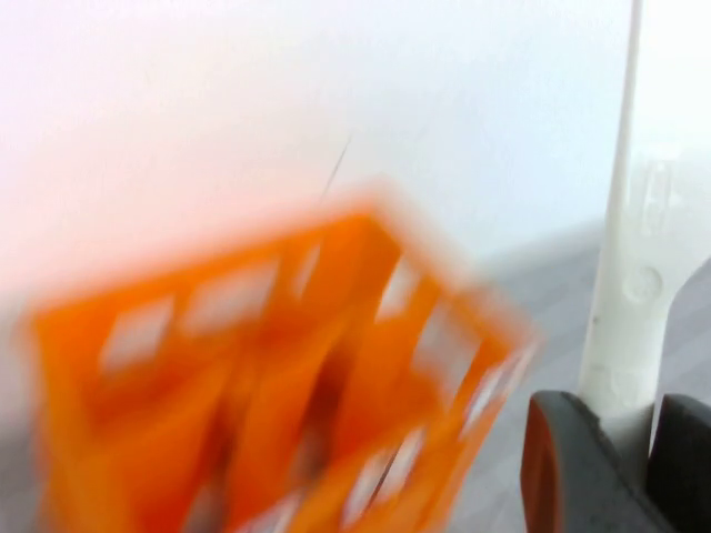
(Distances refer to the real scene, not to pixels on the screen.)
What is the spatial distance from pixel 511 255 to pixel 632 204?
1.632 ft

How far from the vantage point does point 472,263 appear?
56.9 cm

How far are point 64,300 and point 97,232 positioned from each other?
0.06 m

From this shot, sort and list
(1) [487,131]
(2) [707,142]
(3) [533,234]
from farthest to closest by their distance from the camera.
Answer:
(3) [533,234]
(1) [487,131]
(2) [707,142]

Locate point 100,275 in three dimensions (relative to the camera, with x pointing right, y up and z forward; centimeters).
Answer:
(-13.7, 0.0, 36.9)

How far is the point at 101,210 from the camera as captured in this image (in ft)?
1.13

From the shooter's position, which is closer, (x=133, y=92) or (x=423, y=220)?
(x=133, y=92)

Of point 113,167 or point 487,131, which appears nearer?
point 113,167

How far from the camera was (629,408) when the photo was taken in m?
0.12

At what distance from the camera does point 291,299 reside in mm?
384

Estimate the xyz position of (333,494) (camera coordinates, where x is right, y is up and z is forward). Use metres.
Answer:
(-0.007, -0.084, 0.258)

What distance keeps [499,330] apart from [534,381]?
19.2 centimetres

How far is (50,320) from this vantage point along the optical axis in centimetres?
29.9

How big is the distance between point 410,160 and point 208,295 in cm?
17.0

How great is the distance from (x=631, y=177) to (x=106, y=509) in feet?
0.68

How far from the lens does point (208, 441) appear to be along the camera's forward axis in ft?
1.05

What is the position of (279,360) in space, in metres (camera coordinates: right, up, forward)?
(-0.034, -0.040, 0.318)

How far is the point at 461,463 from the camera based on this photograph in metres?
0.34

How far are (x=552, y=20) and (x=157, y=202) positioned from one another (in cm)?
27.3

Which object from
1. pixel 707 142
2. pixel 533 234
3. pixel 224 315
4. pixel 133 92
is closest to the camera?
pixel 707 142

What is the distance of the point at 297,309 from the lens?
0.38 m

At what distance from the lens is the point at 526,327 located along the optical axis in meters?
0.56

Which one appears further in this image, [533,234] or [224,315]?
[533,234]
